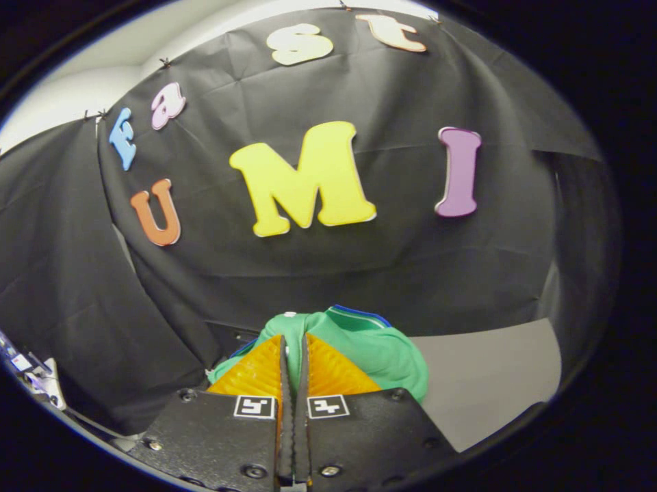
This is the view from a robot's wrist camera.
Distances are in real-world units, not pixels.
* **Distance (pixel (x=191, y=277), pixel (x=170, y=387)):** 930 mm.
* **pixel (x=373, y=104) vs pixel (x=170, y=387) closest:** Pixel (x=373, y=104).
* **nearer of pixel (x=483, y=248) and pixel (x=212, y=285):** Pixel (x=483, y=248).
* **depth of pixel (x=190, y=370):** 954 mm.
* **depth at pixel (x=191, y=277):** 803 mm.
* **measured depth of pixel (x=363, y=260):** 636 mm.
